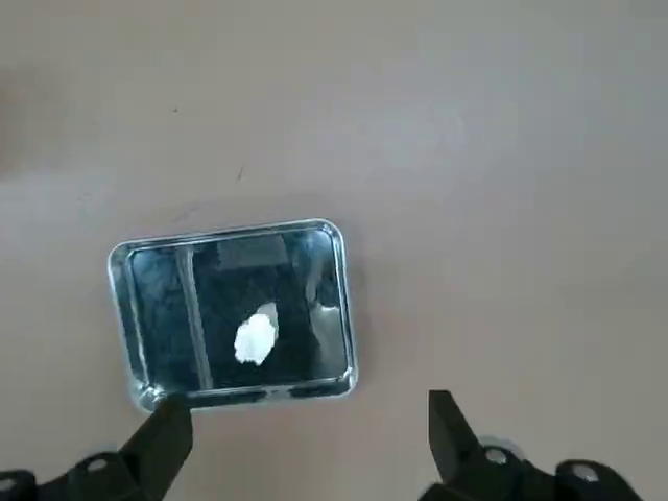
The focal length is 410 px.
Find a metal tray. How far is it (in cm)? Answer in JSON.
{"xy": [186, 291], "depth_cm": 46.4}
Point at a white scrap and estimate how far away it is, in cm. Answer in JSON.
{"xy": [258, 333], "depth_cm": 46.8}
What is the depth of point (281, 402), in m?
0.48
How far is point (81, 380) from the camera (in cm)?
48.8
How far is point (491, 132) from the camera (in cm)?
43.4
